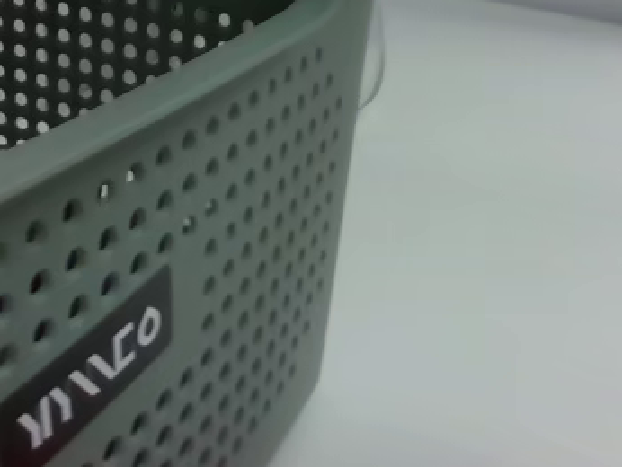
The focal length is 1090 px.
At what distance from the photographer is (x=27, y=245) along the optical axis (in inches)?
7.32

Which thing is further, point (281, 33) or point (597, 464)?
point (597, 464)

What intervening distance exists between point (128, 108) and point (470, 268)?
11.94 inches

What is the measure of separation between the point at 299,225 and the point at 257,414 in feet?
0.182

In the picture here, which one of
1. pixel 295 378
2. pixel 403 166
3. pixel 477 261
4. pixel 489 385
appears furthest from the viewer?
pixel 403 166

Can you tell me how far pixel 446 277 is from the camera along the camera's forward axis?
1.547 ft

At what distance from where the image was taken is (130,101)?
0.200m

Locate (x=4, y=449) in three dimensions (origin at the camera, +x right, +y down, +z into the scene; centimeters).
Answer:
(-5.5, 3.9, 19.5)

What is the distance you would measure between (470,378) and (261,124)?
17.7cm

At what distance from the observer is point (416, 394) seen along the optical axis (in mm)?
392

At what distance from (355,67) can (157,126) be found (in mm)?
133

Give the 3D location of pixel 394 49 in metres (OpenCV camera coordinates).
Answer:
(0.057, -0.126, 0.749)

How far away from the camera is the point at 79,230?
0.199 m

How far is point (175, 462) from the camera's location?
264mm

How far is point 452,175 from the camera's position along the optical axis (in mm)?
568

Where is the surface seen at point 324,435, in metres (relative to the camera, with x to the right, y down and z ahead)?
(0.004, 0.067, 0.366)

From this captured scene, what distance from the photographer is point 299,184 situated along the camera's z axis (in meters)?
0.299

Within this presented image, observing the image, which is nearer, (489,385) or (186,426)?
(186,426)

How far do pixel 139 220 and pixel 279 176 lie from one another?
0.230 feet

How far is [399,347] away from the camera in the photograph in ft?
1.375

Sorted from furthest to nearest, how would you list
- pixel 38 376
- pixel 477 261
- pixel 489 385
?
1. pixel 477 261
2. pixel 489 385
3. pixel 38 376

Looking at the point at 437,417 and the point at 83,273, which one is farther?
the point at 437,417

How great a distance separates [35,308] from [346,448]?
188 millimetres
